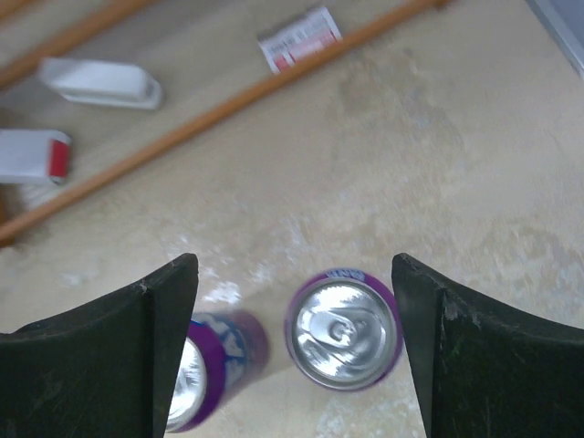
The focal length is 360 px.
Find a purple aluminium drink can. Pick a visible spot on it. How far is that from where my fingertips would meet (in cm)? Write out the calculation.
Where the fingertips would meet: at (295, 261), depth ≈ 15.0 cm
Purple aluminium drink can: at (341, 326), depth ≈ 18.1 cm
Forward = object depth - fingertip depth = 18.1 - 15.0 = 3.1 cm
Right of the fingertips ≈ 2.3 cm
Down from the fingertips ≈ 3.6 cm
Distance = √(forward² + right² + down²) = √(3.1² + 2.3² + 3.6²) = 5.3 cm
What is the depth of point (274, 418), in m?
0.287
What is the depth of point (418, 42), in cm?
32.1
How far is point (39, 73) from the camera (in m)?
0.358
